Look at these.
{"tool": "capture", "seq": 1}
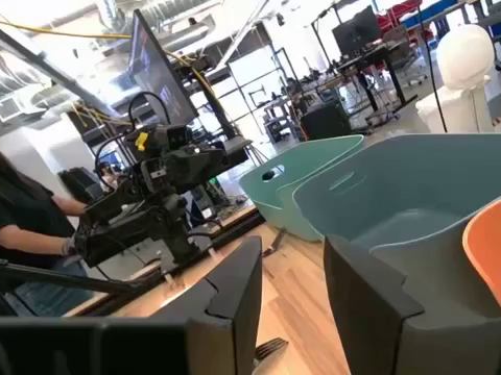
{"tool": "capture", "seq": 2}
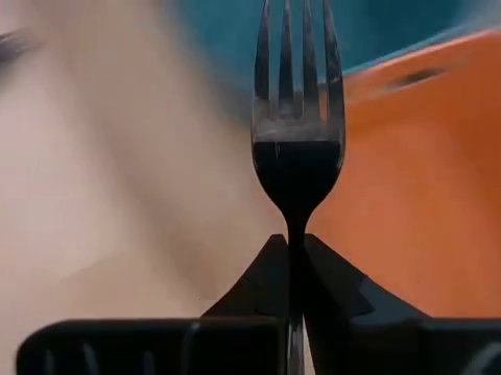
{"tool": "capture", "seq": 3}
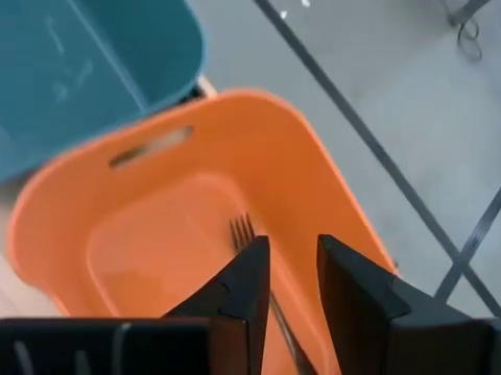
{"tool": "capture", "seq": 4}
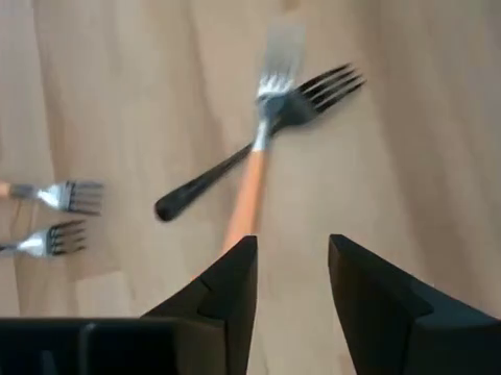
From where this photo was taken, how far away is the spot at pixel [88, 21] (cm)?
28.4cm
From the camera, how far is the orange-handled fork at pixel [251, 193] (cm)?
23.4cm
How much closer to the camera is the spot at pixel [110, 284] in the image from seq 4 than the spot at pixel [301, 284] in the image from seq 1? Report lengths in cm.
22.5cm
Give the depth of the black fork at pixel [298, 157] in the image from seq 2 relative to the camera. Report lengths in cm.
9.7cm
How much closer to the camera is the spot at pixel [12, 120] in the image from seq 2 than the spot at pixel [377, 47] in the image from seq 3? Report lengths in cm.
150.9cm
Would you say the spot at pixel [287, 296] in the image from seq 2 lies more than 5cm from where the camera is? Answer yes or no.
yes
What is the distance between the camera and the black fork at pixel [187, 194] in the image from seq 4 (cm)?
24.4cm
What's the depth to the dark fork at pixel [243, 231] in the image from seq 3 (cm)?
31.5cm
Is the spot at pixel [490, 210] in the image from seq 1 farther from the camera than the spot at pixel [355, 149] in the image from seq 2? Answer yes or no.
no
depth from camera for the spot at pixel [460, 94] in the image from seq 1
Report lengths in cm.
198.5cm
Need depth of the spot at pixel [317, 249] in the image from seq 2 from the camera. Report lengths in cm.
9.3cm
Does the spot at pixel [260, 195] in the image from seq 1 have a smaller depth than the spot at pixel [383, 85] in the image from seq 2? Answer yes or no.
no
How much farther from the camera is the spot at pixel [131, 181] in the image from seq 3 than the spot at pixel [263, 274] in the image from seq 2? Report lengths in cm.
17.4cm
